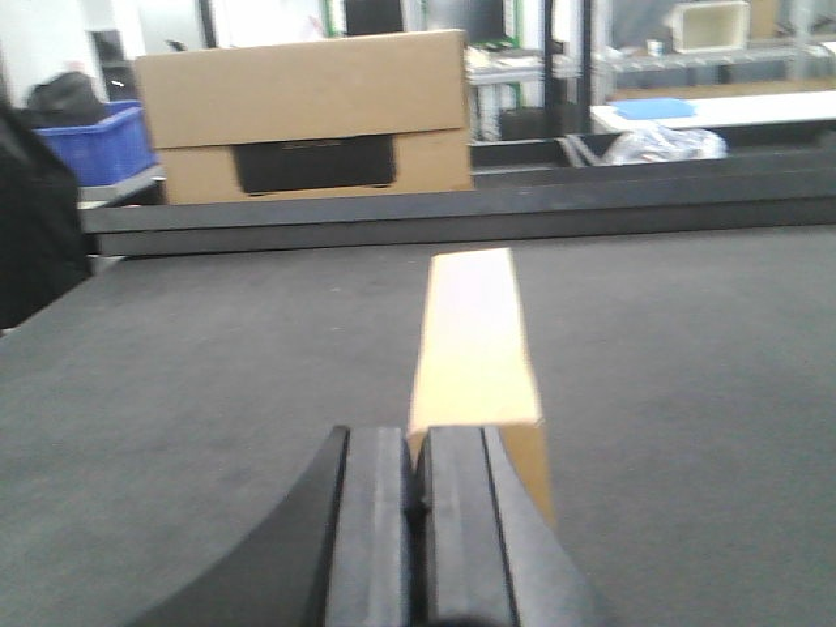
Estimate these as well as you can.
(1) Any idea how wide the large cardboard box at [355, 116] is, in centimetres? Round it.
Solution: Close to 22 centimetres.
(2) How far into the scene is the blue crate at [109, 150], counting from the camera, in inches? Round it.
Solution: 65 inches, roughly.
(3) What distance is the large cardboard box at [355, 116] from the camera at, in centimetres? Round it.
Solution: Depth: 94 centimetres.
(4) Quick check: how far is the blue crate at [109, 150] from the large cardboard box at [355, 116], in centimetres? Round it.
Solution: About 99 centimetres apart.
